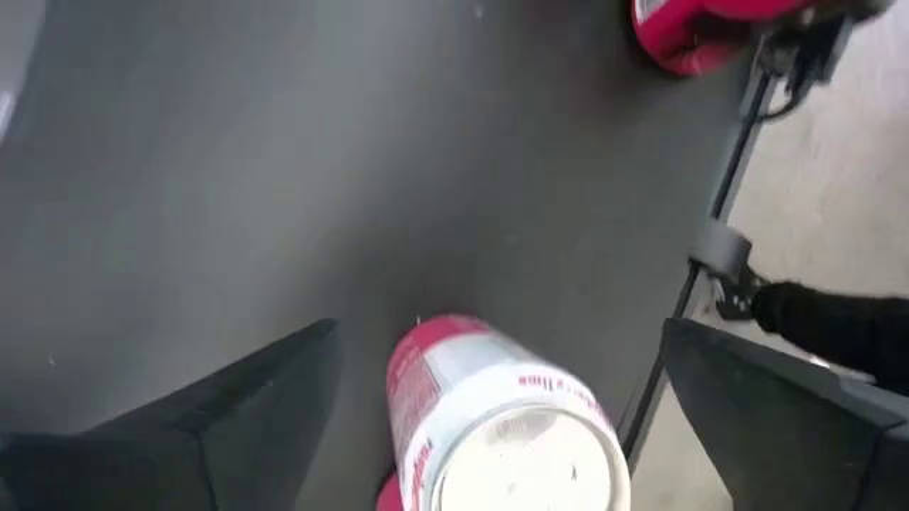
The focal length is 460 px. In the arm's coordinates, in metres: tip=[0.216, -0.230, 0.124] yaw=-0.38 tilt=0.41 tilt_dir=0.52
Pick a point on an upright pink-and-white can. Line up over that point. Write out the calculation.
Upright pink-and-white can: pixel (476, 418)
Where the gripper would land: (414, 290)
Offset right in the picture ≈ -0.002 m
Offset up in the picture ≈ -0.024 m
Picture right, in the arm's axes = (cos(yaw), sin(yaw)) = (cos(-0.38), sin(-0.38)) = (0.929, -0.371)
Picture up, in the arm's axes = (-sin(yaw), cos(yaw)) = (0.371, 0.929)
Move = offset right × picture right + offset up × picture up = -0.002 × (0.929, -0.371) + (-0.024) × (0.371, 0.929) = (-0.011, -0.022) m
New position = tip + move = (0.216, -0.230) + (-0.011, -0.022) = (0.205, -0.252) m
Distance to move = √((-0.011)² + (-0.022)²) = 0.025 m
Lined up before moving (within 0.02 m)? 0.025 ≥ 0.02, so no
